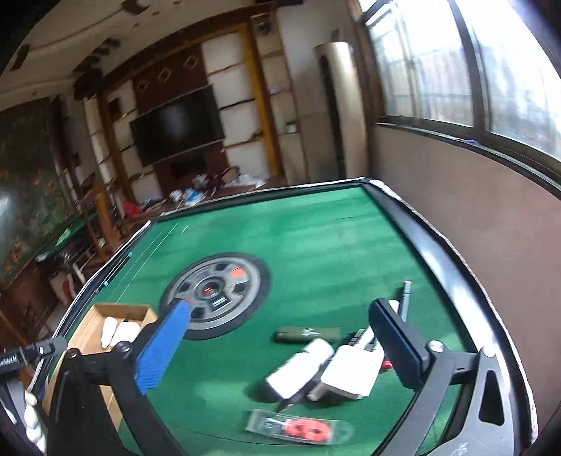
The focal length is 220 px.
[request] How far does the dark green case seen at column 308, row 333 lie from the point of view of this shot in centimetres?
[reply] 25.4 cm
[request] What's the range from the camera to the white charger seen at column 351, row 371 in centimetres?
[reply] 17.6 cm
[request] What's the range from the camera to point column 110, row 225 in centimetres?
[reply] 126.3 cm
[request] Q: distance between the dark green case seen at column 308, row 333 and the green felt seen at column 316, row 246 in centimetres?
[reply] 21.3 cm
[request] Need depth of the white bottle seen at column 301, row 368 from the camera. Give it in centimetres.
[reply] 19.8 cm
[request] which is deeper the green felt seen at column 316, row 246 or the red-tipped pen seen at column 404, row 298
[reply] The green felt
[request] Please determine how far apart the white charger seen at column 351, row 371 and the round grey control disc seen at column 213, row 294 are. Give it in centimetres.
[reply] 26.9 cm
